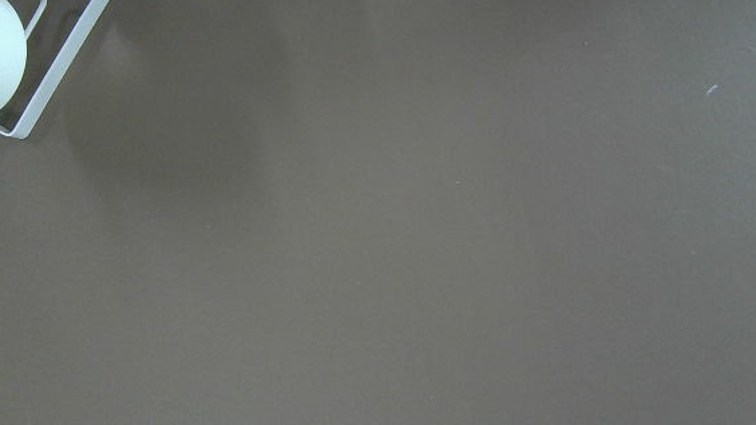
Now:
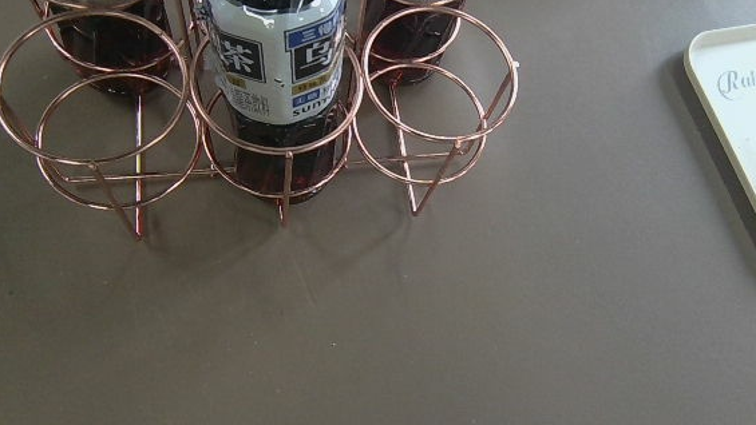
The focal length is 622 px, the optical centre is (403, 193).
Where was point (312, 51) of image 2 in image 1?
out of view
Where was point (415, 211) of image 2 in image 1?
out of view
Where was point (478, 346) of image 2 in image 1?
out of view
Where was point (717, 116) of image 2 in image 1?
out of view
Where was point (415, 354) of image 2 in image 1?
out of view
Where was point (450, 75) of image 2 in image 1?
out of view
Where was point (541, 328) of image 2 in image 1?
out of view
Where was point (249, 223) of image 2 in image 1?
out of view
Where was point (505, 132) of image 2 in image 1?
out of view
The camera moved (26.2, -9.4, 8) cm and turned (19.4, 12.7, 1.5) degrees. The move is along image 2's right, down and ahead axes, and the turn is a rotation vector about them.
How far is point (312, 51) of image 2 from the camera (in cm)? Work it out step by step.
In image 1: out of view, so can't triangulate
Depth: about 27.6 cm
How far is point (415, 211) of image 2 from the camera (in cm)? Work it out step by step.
In image 1: out of view, so can't triangulate
Depth: about 43.0 cm
